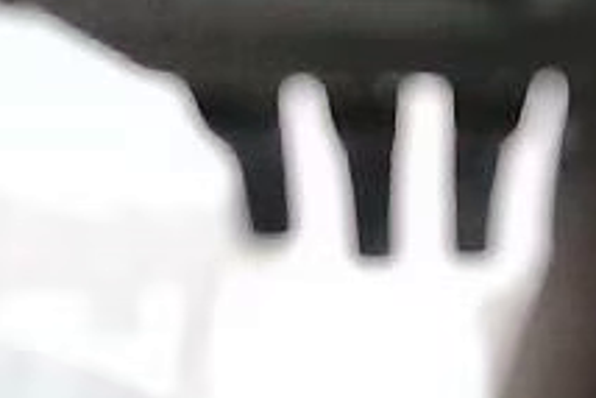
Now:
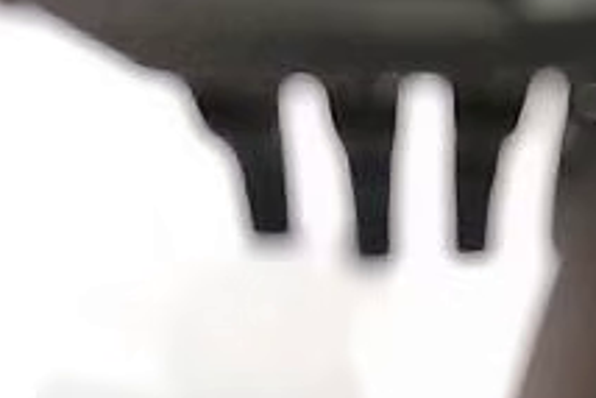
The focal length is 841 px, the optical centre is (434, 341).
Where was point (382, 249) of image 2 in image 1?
on the gripper
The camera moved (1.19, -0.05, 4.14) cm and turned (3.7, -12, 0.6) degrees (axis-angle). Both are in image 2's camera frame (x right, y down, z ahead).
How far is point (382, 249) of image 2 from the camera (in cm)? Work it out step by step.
In image 1: it moves with the camera, so can't triangulate
Depth by eye: about 18.6 cm
